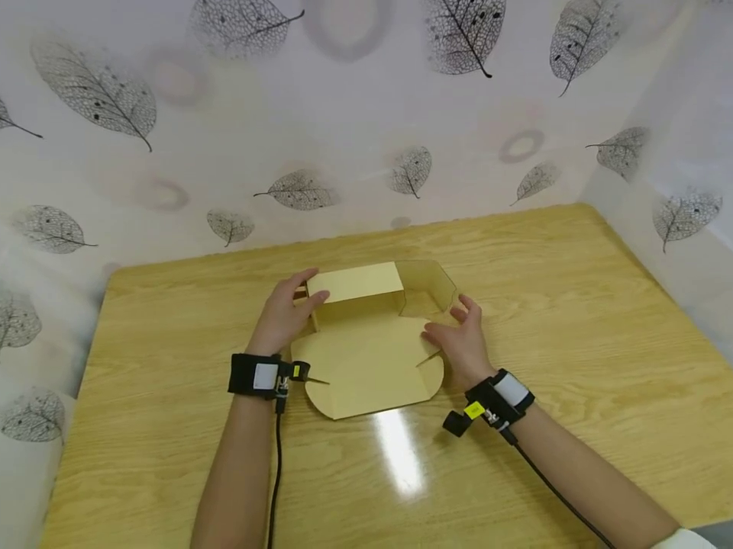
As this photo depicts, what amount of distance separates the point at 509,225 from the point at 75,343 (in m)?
0.818

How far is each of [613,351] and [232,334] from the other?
0.615 meters

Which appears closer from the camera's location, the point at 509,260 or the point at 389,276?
the point at 389,276

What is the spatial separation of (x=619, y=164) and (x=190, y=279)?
0.826m

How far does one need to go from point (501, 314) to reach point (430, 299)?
4.86 inches

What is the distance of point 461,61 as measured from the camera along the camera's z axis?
1.494 feet

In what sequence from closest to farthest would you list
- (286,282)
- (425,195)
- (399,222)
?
(286,282) < (425,195) < (399,222)

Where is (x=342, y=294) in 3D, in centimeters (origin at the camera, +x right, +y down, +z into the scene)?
(-3.7, 3.3, 53.8)

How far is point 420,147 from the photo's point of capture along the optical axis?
0.563m

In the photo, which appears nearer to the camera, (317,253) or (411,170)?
(411,170)

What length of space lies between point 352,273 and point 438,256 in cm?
21.6

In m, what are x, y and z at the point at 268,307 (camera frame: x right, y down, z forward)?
(-0.135, 0.051, 0.493)

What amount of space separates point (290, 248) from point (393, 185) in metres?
0.248

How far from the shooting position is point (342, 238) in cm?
73.5

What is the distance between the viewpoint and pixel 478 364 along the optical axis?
0.465 meters

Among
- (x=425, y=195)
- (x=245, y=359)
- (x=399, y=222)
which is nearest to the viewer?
(x=245, y=359)

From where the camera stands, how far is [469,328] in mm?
507

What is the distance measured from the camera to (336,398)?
0.531 m

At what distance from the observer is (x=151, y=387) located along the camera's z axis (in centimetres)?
53.7

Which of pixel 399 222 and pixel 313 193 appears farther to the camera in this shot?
pixel 399 222

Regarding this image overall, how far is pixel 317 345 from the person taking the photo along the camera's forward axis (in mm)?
588

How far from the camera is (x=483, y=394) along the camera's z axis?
0.452 meters

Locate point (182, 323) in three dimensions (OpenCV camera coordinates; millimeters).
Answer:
(-314, 93, 605)
